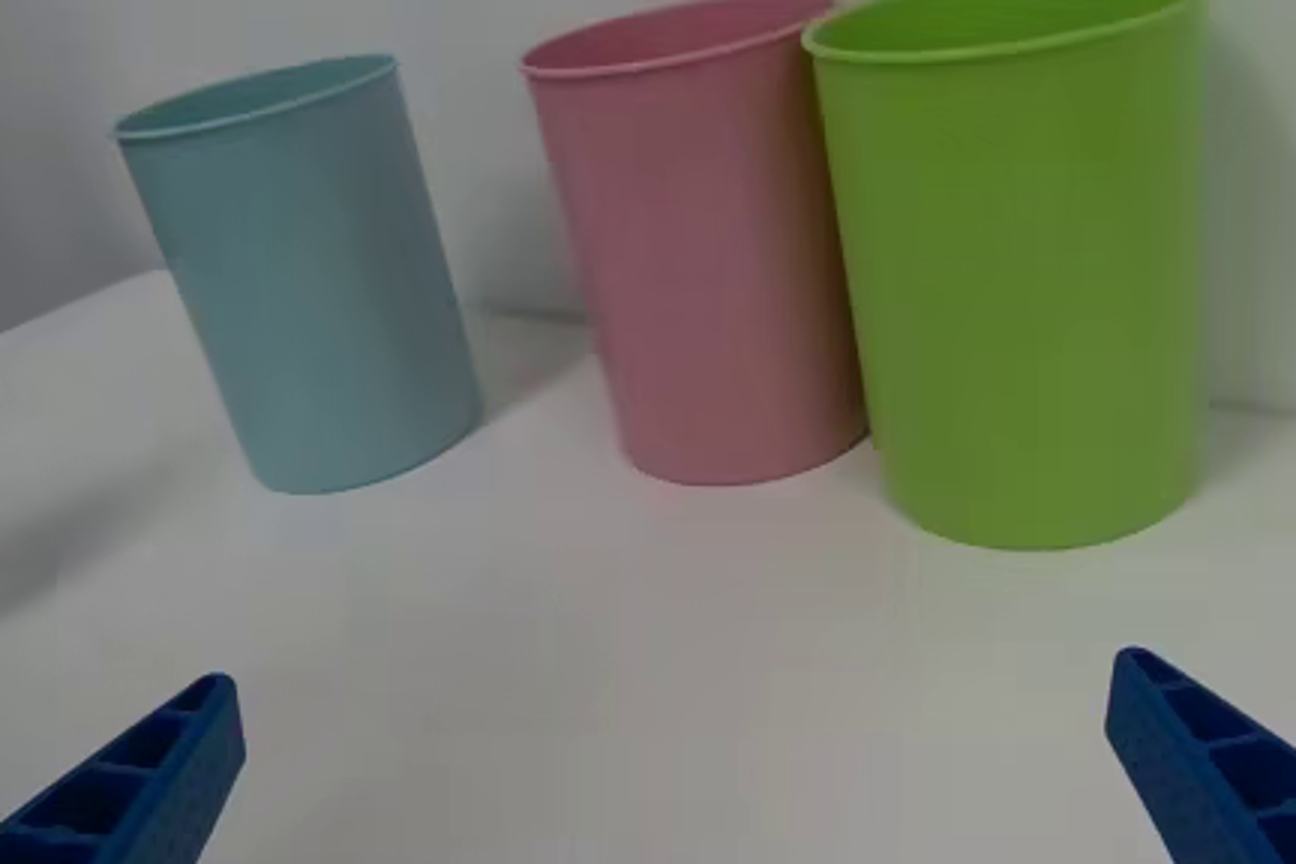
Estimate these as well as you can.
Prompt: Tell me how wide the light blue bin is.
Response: 14.4 centimetres.

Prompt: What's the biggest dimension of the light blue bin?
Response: 26.4 centimetres.

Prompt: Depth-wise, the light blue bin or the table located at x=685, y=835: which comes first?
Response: The table.

